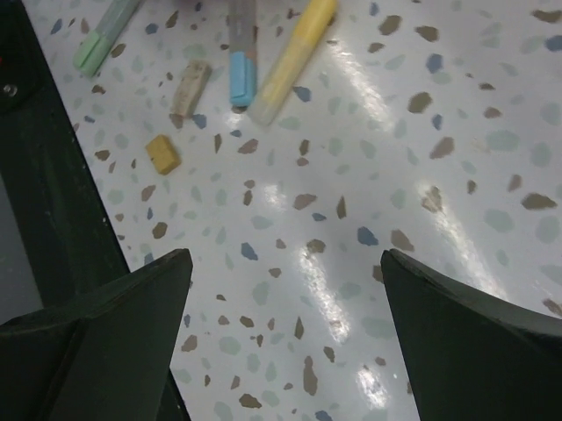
Which horizontal direction in the image must a gripper holding the small tan cube at (x=164, y=158) go to deliver it to the yellow marker at (x=314, y=19), left or right?
Answer:
Right
Rotate this picture by 180°. Which side is the small tan cube at (x=164, y=158) on relative to the yellow marker at (x=314, y=19), right or left?
Answer:
Right
